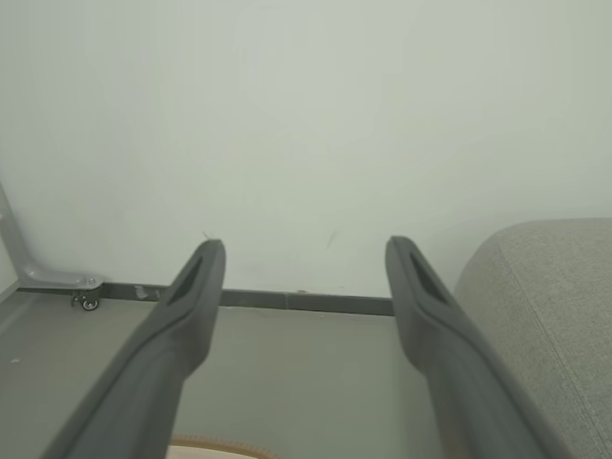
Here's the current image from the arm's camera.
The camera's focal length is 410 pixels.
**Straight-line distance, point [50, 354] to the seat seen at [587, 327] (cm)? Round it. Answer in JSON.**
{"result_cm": 100}

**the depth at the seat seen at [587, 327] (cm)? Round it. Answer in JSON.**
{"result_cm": 38}

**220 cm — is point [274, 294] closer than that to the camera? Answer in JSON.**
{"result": true}

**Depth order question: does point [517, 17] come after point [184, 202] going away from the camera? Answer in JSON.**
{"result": false}

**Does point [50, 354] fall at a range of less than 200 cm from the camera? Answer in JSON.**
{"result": true}

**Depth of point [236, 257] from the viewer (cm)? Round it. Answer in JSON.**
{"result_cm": 91}

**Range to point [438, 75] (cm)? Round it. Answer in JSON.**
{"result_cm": 70}

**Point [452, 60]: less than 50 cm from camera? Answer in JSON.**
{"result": false}

